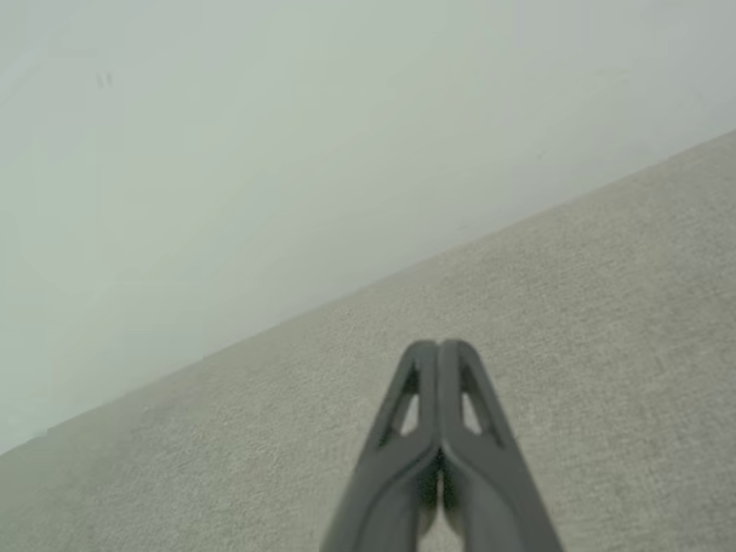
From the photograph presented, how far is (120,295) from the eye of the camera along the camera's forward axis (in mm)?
827

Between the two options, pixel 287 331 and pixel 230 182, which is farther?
pixel 230 182

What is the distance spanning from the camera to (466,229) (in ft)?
2.26

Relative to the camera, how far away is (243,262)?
76.7 cm

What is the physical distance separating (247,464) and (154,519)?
0.07m

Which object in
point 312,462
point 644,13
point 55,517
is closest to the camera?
point 312,462

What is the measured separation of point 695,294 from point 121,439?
441 mm

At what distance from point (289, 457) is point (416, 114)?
42.1cm

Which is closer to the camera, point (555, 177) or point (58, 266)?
point (555, 177)

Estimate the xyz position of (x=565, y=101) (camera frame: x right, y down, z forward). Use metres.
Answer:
(0.203, -0.180, 0.604)

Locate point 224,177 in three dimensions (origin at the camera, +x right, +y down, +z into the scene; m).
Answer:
(-0.164, -0.113, 0.715)

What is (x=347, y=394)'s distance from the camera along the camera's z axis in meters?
0.36

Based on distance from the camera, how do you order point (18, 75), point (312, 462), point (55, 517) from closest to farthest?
point (312, 462) < point (55, 517) < point (18, 75)

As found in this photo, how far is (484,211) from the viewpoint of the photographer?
675 millimetres

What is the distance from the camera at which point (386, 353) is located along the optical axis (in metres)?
0.37

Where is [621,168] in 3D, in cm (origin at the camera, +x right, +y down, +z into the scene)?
(27.3, -11.8, 62.3)

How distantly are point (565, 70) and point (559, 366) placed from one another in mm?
417

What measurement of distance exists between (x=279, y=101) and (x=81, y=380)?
0.55 m

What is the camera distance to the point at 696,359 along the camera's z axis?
0.770ft

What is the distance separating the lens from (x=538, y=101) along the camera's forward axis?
0.61 m

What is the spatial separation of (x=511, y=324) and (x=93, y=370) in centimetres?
76.2

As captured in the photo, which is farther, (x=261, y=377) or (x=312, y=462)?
(x=261, y=377)

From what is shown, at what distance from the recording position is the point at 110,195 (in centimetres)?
75.5
